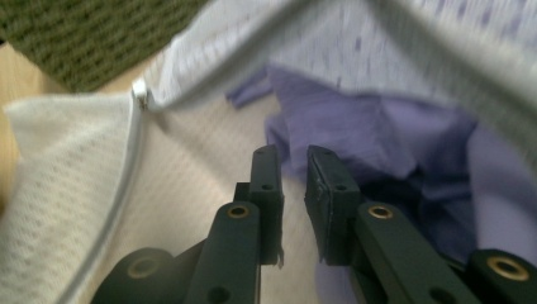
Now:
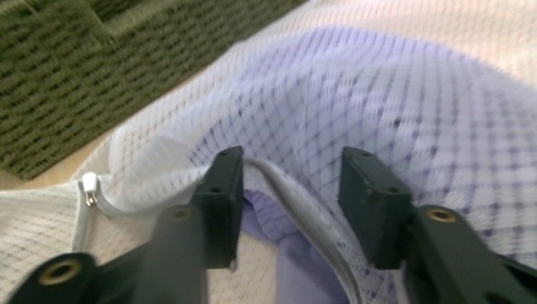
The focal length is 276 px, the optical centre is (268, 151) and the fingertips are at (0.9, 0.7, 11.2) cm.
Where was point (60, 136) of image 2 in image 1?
[113, 51]
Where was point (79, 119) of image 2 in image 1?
[132, 34]
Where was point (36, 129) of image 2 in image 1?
[89, 40]
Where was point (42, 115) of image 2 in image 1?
[97, 24]
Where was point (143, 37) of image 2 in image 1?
out of view
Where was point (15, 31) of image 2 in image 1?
out of view
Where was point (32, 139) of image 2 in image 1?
[86, 51]
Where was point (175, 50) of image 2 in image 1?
out of view
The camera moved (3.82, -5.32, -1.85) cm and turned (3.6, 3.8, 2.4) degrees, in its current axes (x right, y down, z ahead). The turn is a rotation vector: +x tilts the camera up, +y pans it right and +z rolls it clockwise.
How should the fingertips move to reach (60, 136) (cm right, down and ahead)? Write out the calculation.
Same point in image 1: (113, 51)
Lens distortion: small
Without the rotation = (113, 51) rotated by (-3.6, -3.8, -2.4) degrees = (88, 74)
Shift in y = 74 - 136 = -62 px
Pixels from centre = 74 - 151 = -77 px
Depth = (focal length * move down - pixels from centre * move ahead) / shift = (276 * (-5.32) - (-77) * (-1.85)) / (-62) = (-1468.32 - 142.45) / (-62) = -1610.77 / (-62) = 26.0 cm
Right of the camera: about -19.8 cm
Down from the camera: about -1.5 cm
From the fingertips = (right, down, depth) - fingertips = (-19.8, -1.5, 26.0) - (0.9, 0.7, 11.2) = (-20.7, -2.2, 14.8) cm
If I closed now, would that point be between the fingertips? no
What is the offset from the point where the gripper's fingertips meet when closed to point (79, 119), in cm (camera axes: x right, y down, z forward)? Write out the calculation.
Same point in image 1: (132, 34)
Lens distortion: small
Without the rotation = (132, 34) rotated by (-3.6, -3.8, -2.4) degrees = (108, 56)
Shift in y = 56 - 119 = -63 px
Pixels from centre = 56 - 151 = -95 px
Depth = (focal length * move down - pixels from centre * move ahead) / shift = (276 * (-5.32) - (-95) * (-1.85)) / (-63) = (-1468.32 - 175.75) / (-63) = -1644.07 / (-63) = 26.1 cm
Right of the camera: about -18.0 cm
Down from the camera: about -3.1 cm
From the fingertips = (right, down, depth) - fingertips = (-18.0, -3.1, 26.1) - (0.9, 0.7, 11.2) = (-18.9, -3.8, 14.9) cm
If I closed now, would that point be between the fingertips? no
